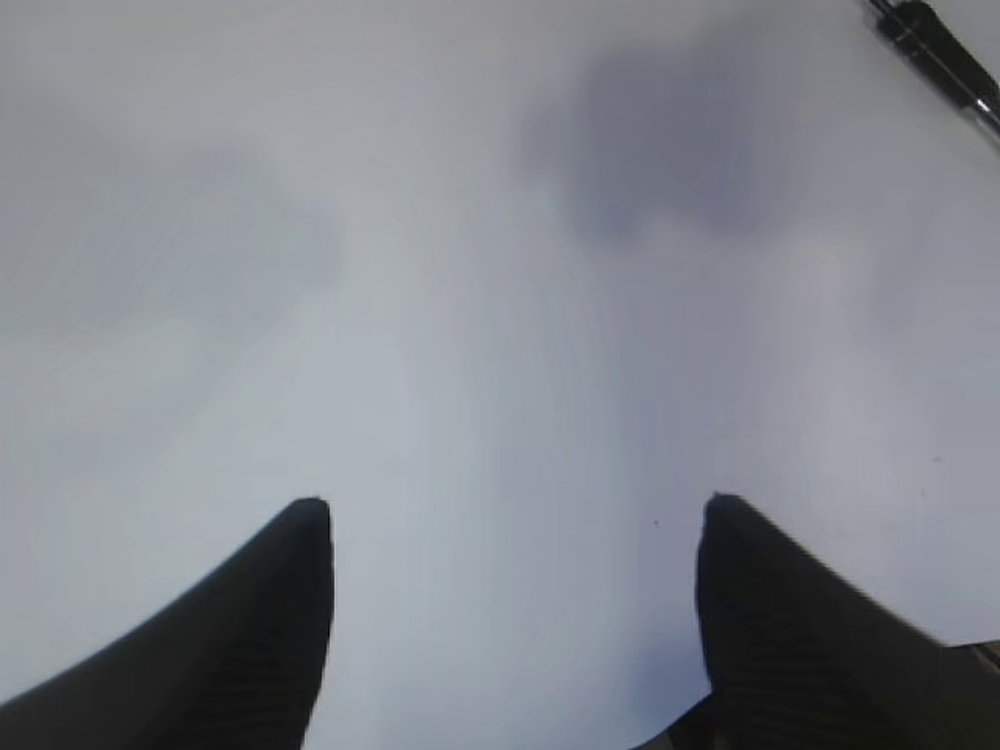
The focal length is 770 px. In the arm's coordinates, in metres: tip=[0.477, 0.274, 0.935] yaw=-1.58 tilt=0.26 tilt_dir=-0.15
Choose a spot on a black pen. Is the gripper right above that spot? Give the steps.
Black pen: pixel (911, 27)
Going straight down, the gripper lands at: (491, 389)
Error right in the image: about 0.143 m
Error up in the image: about 0.126 m
Image right, in the arm's axes = (cos(yaw), sin(yaw)) = (cos(-1.58), sin(-1.58)) = (-0.009, -1.000)
Image up, in the arm's axes = (-sin(yaw), cos(yaw)) = (1.000, -0.009)
Move = error right * image right + error up * image up = 0.143 * (-0.009, -1.000) + 0.126 * (1.000, -0.009) = (0.125, -0.144) m
Goal = tip + move = (0.477, 0.274) + (0.125, -0.144) = (0.602, 0.130) m
Distance to move = sqrt(0.125^2 + (-0.144)^2) = 0.191 m
Lined up (within 0.02 m)? 0.191 >= 0.02, so no
